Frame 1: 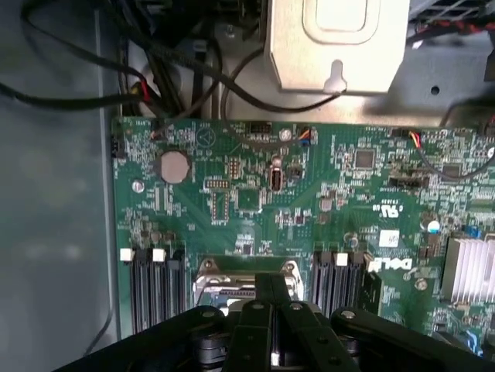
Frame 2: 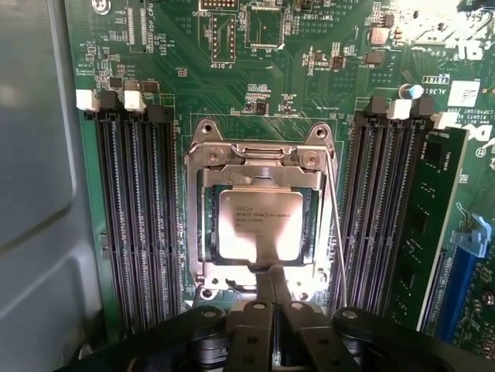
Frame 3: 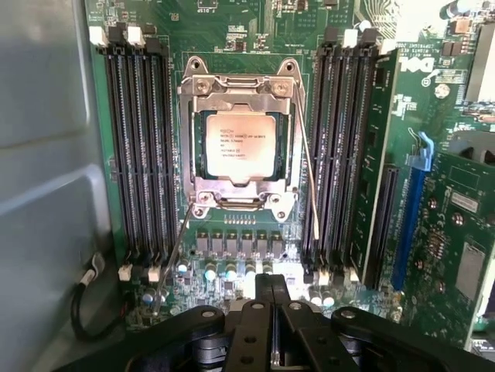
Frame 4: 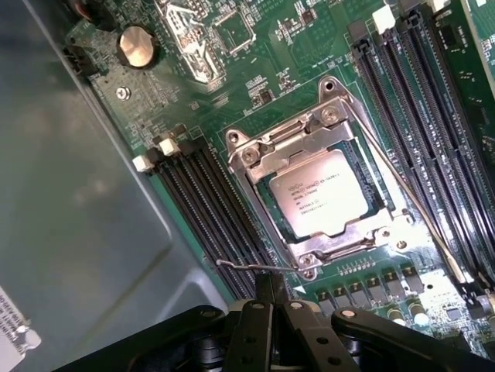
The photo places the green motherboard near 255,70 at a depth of 6.1 in.
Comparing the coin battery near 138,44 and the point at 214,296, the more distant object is the point at 214,296.
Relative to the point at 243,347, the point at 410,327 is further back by 4.1 in.
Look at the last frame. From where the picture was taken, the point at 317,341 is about 3.3 in away.
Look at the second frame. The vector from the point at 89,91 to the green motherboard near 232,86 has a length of 2.4 in.
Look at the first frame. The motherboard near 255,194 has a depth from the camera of 7.9 in.
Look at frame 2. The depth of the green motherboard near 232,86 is 5.7 in.
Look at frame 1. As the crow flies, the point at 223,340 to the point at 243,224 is 4.4 in.
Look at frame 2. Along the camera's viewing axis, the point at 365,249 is 6.5 in out.
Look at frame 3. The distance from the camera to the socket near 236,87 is 7.1 in.
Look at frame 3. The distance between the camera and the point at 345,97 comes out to 7.2 in.
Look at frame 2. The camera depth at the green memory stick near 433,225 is 5.3 in.
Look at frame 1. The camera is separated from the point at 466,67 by 7.9 in.
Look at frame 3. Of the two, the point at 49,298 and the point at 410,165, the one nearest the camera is the point at 49,298.
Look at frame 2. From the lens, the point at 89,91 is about 5.0 in away.
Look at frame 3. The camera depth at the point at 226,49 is 7.0 in.
